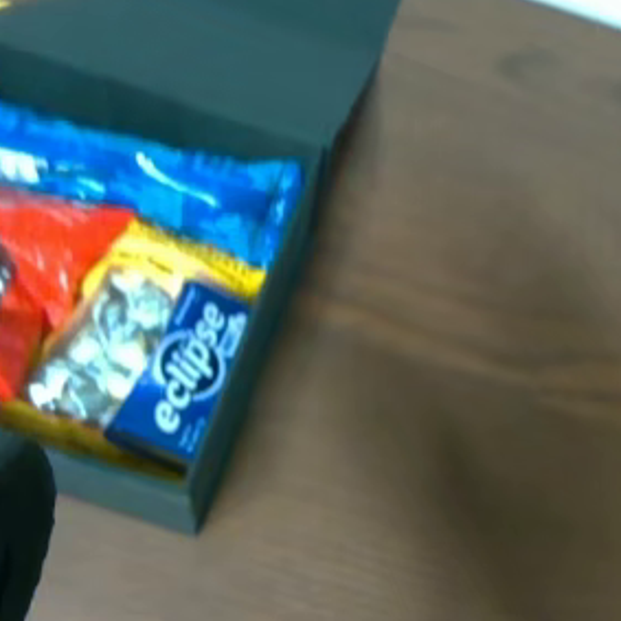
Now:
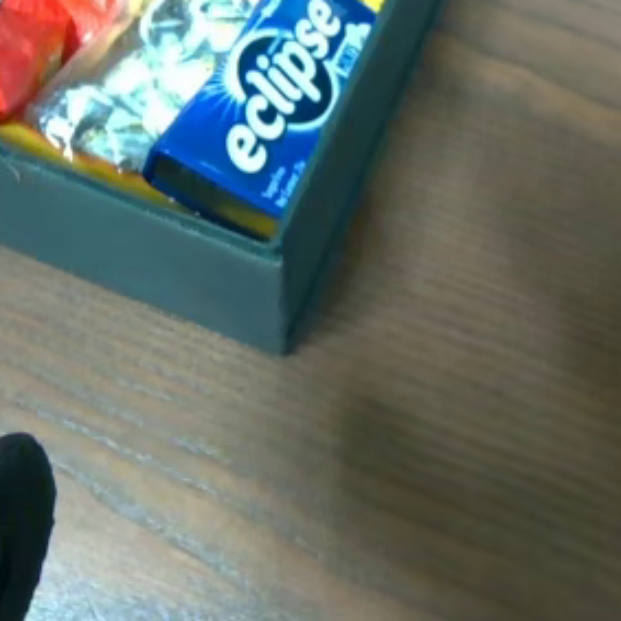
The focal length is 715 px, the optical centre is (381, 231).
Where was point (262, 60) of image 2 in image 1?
[175, 355]
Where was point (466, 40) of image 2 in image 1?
[319, 291]
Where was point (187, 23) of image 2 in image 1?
[125, 312]
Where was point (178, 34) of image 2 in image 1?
[119, 320]
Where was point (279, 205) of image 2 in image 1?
[188, 450]
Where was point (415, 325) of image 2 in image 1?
[285, 505]
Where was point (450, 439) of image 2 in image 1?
[309, 584]
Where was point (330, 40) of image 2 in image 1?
[218, 332]
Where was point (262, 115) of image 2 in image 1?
[176, 392]
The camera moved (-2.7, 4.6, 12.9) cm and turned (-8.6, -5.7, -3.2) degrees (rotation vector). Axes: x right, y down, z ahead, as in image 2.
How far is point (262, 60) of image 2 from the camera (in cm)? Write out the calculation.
Match in image 1: (175, 355)
Lens distortion: small
Corrected for the turn = (175, 355) rotated by (8.6, 5.7, 3.2) degrees = (249, 236)
Shift in y = 236 - 60 = 176 px
Pixels from centre = 236 - 231 = 5 px
Depth = (focal length * move down - pixels from centre * move ahead) / shift = (715 * 4.6 - 5 * 12.9) / 176 = (3289 - 64.5) / 176 = 3224.5 / 176 = 18.3 cm
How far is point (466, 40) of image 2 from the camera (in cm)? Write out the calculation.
Match in image 1: (319, 291)
Lens distortion: small
Corrected for the turn = (319, 291) rotated by (8.6, 5.7, 3.2) degrees = (390, 182)
Shift in y = 182 - 40 = 142 px
Pixels from centre = 182 - 231 = -49 px
Depth = (focal length * move down - pixels from centre * move ahead) / shift = (715 * 4.6 - (-49) * 12.9) / 142 = (3289 - (-632.1)) / 142 = 3921.1 / 142 = 27.6 cm
